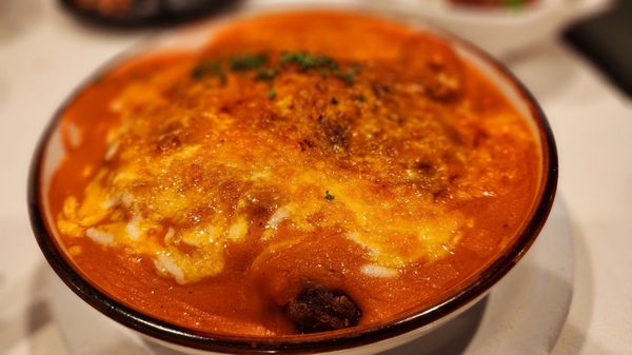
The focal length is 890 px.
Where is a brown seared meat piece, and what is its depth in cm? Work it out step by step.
Position in the image: (322, 310)
Edges: (285, 308), (360, 311)
Apparent span = sqrt((360 - 285)^2 + (311 - 308)^2) = 75 px
Actual span ≈ 2.2 cm
Distance from the camera = focal length * actual span / apparent span = 890 * 2.2 / 75 = 26.1 cm
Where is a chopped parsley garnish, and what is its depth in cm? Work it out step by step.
Position in the image: (273, 70)
Edges: (195, 67), (359, 67)
Apparent span = 359 - 195 = 164 px
Actual span ≈ 5.9 cm
Distance from the camera = focal length * actual span / apparent span = 890 * 5.9 / 164 = 32.0 cm
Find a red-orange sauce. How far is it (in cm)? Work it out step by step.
Position in the image: (293, 151)
Edges: (48, 197), (537, 151)
Apparent span = sqrt((537 - 48)^2 + (197 - 151)^2) = 491 px
Actual span ≈ 15.7 cm
Distance from the camera = focal length * actual span / apparent span = 890 * 15.7 / 491 = 28.5 cm
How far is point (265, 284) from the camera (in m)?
0.268
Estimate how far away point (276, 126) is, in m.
0.291
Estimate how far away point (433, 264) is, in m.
0.265
